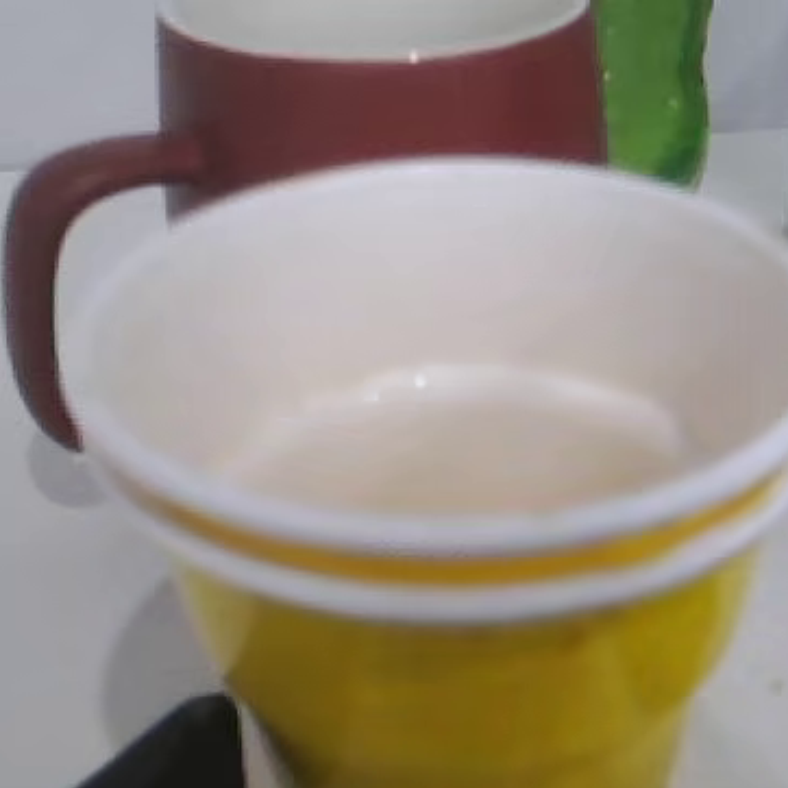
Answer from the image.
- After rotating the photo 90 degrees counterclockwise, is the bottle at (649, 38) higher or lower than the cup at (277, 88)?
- Higher.
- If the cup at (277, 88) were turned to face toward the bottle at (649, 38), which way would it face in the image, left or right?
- Right.
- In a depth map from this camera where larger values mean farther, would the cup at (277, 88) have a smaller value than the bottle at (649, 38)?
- Yes.
